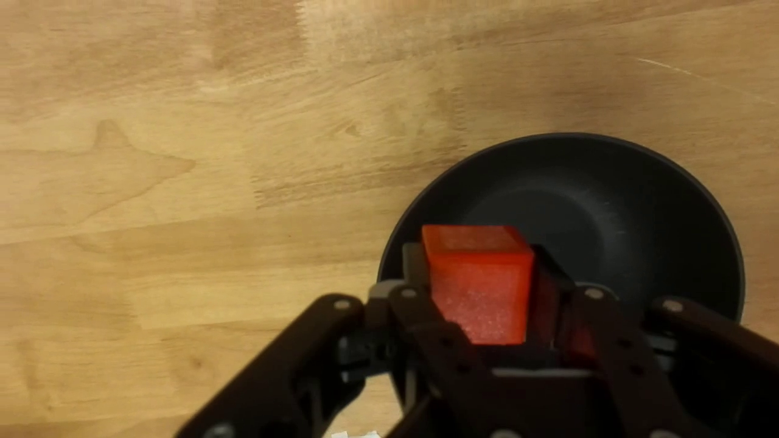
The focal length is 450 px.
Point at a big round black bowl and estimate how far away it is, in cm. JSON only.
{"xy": [669, 238], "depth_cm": 23.0}
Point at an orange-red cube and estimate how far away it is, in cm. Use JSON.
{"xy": [478, 298], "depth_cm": 15.2}
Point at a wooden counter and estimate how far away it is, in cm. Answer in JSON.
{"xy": [183, 274], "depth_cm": 31.0}
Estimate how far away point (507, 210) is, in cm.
26.6
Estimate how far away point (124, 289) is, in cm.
31.9
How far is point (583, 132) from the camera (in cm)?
25.2
